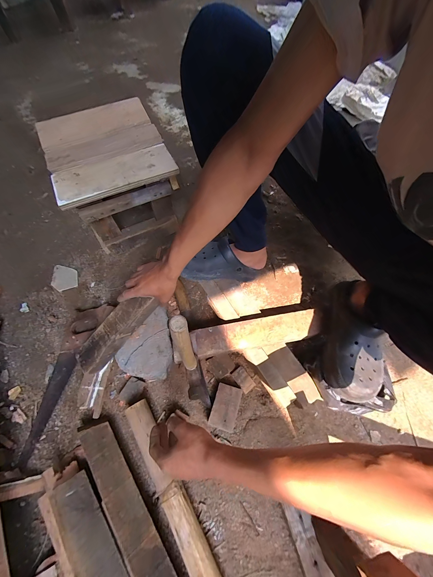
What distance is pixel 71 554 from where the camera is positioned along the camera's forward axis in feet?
1.300

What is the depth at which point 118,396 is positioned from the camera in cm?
55.7

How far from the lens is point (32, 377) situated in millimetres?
577

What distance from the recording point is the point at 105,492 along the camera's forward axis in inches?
17.44

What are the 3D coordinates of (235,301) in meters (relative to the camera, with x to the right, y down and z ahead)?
(0.054, 0.037, 0.627)

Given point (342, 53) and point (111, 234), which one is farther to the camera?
point (111, 234)

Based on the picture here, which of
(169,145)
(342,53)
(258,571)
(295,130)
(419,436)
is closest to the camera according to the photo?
(342,53)

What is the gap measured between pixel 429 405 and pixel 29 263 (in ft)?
3.855

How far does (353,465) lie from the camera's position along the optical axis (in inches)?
9.23

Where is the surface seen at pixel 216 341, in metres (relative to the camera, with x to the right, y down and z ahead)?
(0.000, 0.124, 0.523)

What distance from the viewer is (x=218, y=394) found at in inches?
21.80

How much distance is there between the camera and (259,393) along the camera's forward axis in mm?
586

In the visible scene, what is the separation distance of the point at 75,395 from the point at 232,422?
1.293 ft

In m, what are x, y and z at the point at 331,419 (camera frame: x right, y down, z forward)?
(0.280, 0.318, 0.547)

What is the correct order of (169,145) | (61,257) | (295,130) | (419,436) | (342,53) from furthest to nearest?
(169,145), (61,257), (419,436), (295,130), (342,53)

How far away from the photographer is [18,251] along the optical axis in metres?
0.716

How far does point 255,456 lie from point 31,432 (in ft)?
1.802

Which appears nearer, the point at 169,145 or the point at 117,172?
the point at 117,172

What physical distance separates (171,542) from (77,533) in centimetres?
18.4

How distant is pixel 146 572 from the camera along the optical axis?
1.313 feet

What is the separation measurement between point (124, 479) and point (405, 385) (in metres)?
0.696

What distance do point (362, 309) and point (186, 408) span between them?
470 mm

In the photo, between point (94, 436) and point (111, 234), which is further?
point (111, 234)
